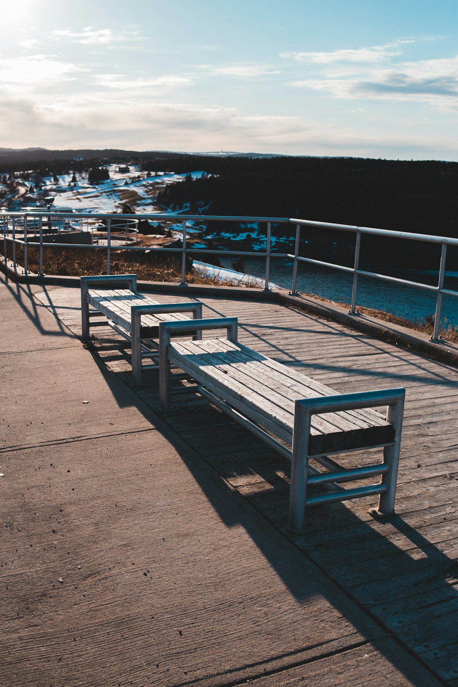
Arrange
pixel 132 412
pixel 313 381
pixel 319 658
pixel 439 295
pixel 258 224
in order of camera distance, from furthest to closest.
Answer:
pixel 258 224
pixel 439 295
pixel 132 412
pixel 313 381
pixel 319 658

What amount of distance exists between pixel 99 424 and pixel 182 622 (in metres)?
2.19

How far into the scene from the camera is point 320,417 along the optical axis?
3299 millimetres

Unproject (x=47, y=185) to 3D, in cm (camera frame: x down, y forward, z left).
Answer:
(-1777, 7381, 2034)

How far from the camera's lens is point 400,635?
7.79ft

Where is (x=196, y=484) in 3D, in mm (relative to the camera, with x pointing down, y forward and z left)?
(766, 3564, 176)

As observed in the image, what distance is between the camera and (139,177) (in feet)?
254

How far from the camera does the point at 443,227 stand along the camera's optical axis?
4575cm

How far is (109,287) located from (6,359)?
4.46 m

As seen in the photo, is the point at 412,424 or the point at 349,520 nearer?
the point at 349,520

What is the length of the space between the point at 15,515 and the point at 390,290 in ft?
77.3

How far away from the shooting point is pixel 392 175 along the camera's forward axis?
61.3 m

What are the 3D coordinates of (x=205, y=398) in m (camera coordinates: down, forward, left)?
(0.43, 5.11, 0.19)

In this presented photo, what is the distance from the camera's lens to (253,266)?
30.5 m

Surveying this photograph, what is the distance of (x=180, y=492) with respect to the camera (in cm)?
347

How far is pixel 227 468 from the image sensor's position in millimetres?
3775

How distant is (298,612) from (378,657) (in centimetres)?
34

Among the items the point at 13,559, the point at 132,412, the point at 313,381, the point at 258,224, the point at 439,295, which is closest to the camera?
the point at 13,559

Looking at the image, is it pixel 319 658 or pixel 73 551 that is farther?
pixel 73 551

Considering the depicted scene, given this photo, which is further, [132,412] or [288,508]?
[132,412]

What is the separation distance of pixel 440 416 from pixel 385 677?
9.22ft

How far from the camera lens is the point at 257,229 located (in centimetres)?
4909

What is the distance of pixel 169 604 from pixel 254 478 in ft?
3.97
